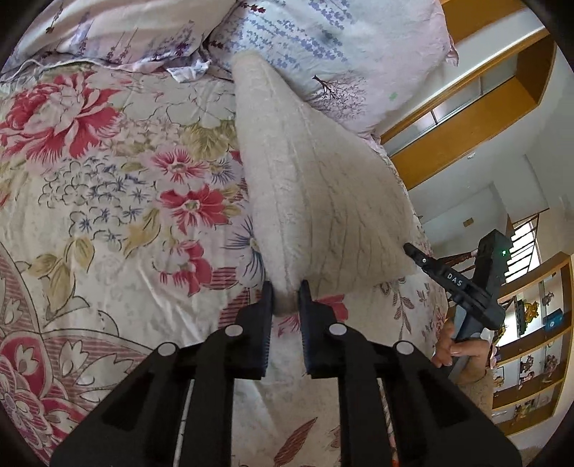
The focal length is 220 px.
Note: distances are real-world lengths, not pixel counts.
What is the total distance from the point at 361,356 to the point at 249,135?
0.473 ft

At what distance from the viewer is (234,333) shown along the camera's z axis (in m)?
0.074

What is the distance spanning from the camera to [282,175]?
0.128m

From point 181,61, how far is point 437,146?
1.695 m

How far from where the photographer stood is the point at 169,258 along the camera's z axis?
10.4 centimetres

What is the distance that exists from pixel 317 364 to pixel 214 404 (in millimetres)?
36

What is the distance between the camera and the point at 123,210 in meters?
0.095

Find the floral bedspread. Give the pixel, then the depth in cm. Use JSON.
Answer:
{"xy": [107, 200], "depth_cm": 8.9}

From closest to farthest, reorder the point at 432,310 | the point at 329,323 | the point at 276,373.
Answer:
the point at 329,323
the point at 276,373
the point at 432,310

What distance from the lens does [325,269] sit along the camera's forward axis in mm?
133

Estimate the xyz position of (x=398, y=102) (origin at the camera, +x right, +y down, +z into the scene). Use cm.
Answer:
(22.7, -26.8, 34.4)

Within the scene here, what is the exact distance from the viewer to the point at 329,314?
3.52 inches

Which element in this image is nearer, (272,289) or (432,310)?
(272,289)

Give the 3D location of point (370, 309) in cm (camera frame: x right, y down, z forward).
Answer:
(8.3, 7.2, 19.5)

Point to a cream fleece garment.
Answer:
(305, 172)

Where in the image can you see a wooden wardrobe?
(466, 107)

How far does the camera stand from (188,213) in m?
0.122

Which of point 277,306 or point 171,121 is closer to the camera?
point 277,306

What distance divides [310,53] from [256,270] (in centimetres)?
28.2

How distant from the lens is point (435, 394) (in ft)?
0.139
